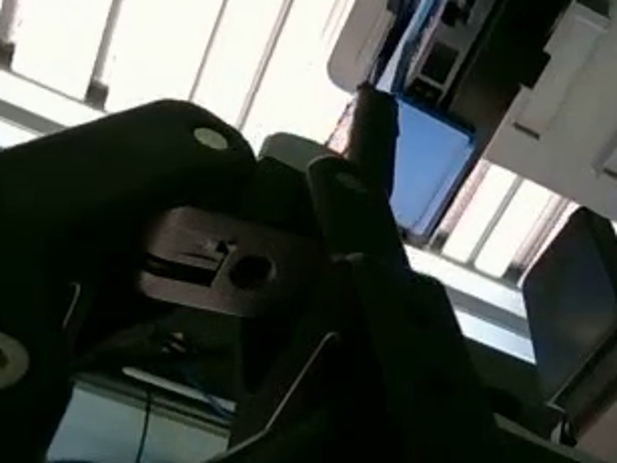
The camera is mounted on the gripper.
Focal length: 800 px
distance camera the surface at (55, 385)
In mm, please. Around 72 millimeters.
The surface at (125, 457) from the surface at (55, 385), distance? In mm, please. Around 1443 millimeters.
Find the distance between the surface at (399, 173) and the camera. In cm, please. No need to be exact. Around 17 centimeters.
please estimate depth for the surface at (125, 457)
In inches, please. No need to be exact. Around 56 inches.
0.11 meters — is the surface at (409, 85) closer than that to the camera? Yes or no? No.
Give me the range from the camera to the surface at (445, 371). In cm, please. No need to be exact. Around 8 centimeters.
